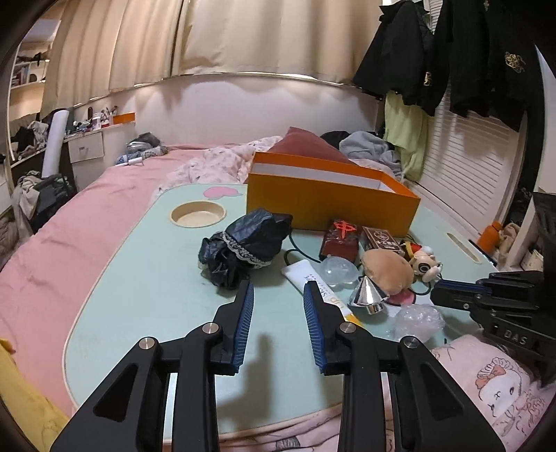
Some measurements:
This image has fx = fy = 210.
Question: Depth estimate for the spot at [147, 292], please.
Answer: Approximately 15.3 cm.

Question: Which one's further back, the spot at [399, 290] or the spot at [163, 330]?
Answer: The spot at [399, 290] is more distant.

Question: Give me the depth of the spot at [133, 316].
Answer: About 13.0 cm.

